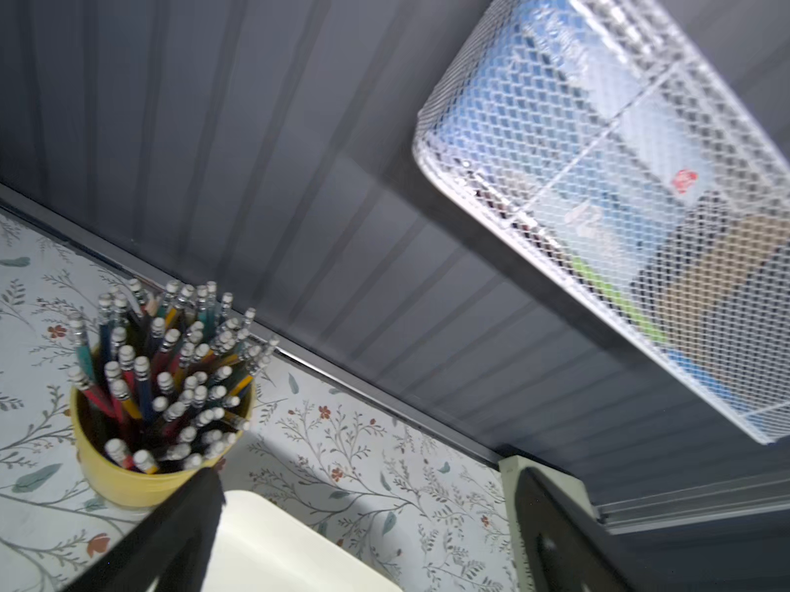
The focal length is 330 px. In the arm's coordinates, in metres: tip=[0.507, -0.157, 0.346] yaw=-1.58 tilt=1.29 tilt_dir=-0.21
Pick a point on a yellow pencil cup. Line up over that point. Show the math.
Yellow pencil cup: at (135, 490)
Spot straight below the gripper: (160, 582)
Offset right in the picture ≈ -0.050 m
Offset up in the picture ≈ 0.037 m
Picture right, in the arm's axes = (cos(yaw), sin(yaw)) = (cos(-1.58), sin(-1.58)) = (-0.009, -1.000)
Picture up, in the arm's axes = (-sin(yaw), cos(yaw)) = (1.000, -0.009)
Move = offset right × picture right + offset up × picture up = -0.050 × (-0.009, -1.000) + 0.037 × (1.000, -0.009) = (0.037, 0.050) m
Target = tip + move = (0.507, -0.157) + (0.037, 0.050) = (0.544, -0.107) m
Length of the move = √(0.037² + 0.050²) = 0.062 m
Lined up before moving (within 0.02 m)? 0.062 ≥ 0.02, so no
